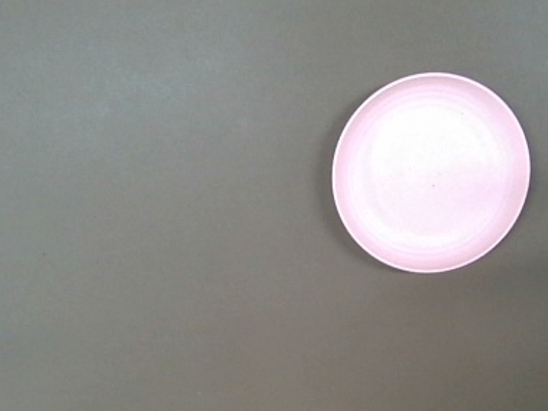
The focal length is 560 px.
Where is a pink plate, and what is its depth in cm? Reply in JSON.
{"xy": [430, 168], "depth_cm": 58.0}
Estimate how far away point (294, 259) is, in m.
0.615
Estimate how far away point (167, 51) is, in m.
0.559
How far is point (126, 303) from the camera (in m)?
0.632
